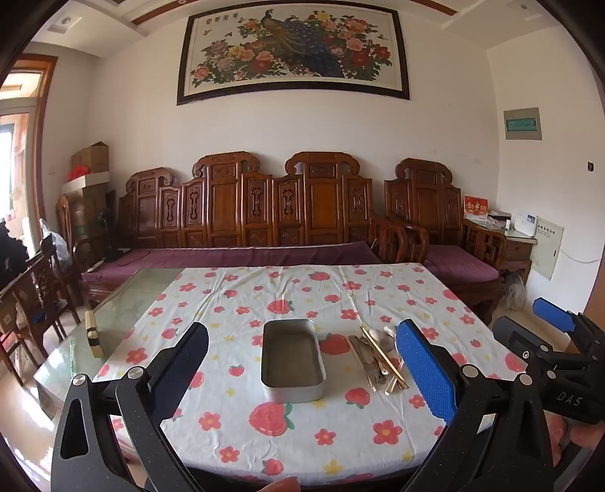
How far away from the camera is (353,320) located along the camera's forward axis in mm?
637

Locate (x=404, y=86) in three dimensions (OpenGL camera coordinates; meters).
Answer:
(0.791, 1.326, -1.308)

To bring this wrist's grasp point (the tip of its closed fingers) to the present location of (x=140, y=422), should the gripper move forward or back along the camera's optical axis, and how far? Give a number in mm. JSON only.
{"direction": "back", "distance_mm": 89}

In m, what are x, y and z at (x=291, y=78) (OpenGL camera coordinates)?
(-0.078, 1.301, -1.320)

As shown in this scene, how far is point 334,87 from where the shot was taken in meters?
1.35

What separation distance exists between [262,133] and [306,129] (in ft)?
1.04

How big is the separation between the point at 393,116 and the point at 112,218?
2.37 meters

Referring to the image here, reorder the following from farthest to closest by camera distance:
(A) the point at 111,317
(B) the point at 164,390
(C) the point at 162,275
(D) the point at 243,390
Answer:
(C) the point at 162,275
(A) the point at 111,317
(D) the point at 243,390
(B) the point at 164,390

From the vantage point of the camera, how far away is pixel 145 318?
23.96 inches

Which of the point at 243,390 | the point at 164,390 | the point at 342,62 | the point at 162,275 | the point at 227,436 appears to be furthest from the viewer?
the point at 342,62

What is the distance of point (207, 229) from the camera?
5.229ft

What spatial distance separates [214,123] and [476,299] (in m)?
2.16

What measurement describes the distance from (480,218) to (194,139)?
7.891 feet

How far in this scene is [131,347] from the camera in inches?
18.81

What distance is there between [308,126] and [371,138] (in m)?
0.47

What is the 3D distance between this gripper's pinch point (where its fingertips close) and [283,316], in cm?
55.0

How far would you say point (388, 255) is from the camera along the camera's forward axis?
4.076 ft

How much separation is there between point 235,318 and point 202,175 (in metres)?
1.31

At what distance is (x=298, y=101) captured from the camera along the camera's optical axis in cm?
140.4

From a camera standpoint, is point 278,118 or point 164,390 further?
point 278,118

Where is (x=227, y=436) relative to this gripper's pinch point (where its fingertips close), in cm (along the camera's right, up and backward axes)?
(-13.1, -27.9, -17.3)

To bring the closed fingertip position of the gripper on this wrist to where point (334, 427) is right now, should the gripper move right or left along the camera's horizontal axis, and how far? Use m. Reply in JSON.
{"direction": "right", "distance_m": 0.057}

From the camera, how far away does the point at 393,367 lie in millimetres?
438

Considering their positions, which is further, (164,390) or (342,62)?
(342,62)

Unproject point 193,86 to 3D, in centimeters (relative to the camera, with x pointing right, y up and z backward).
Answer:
(-84.6, 133.2, -130.5)

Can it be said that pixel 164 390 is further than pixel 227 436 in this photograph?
No

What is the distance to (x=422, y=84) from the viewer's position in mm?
1294
